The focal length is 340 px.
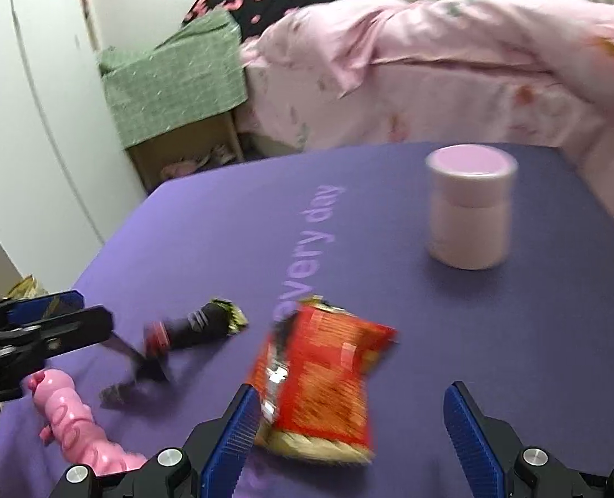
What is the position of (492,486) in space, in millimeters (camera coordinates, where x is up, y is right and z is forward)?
(-53, 41, 55)

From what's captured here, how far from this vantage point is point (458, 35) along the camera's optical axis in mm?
406

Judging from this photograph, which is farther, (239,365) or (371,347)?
(239,365)

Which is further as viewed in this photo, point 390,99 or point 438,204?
point 390,99

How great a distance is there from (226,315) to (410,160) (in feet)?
0.792

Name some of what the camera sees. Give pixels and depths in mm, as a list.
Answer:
- dark wrapper (185, 330): 191 mm
- red wrapper (318, 380): 135 mm

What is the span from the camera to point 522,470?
2.14 inches

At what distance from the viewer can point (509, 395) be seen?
128 millimetres

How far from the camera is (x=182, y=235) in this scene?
0.329m

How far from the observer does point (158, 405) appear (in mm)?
174

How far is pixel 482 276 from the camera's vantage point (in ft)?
0.629

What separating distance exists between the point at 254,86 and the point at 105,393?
1.535m

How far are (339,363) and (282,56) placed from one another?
102.6 cm

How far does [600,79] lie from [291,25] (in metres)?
0.704

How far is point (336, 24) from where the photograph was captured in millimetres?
600

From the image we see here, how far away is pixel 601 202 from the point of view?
0.728 feet

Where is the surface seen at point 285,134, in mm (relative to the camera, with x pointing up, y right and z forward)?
(454, -92, 1299)

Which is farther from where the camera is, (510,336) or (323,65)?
(323,65)
